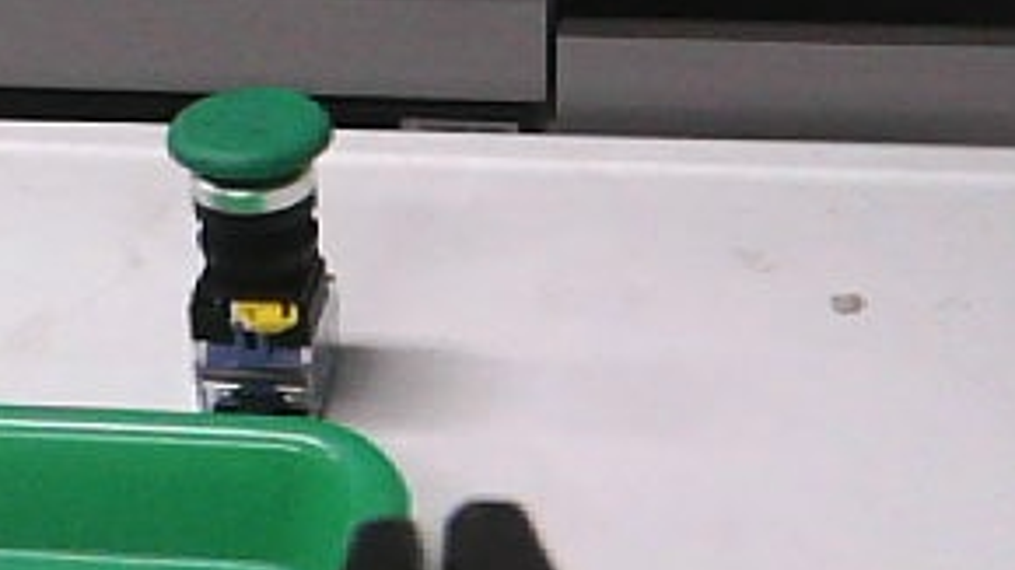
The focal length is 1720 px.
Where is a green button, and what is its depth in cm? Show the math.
Location: (260, 134)
Edges: (169, 138), (327, 138)
Size in the image = 327 − 169 = 158 px
True size ≈ 3.6 cm
Distance from the camera = focal length × true size / size in the image = 1720 × 3.6 / 158 = 39.2 cm
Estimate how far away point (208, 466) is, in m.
0.375
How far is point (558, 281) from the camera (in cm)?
47.5
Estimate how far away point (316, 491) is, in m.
0.370
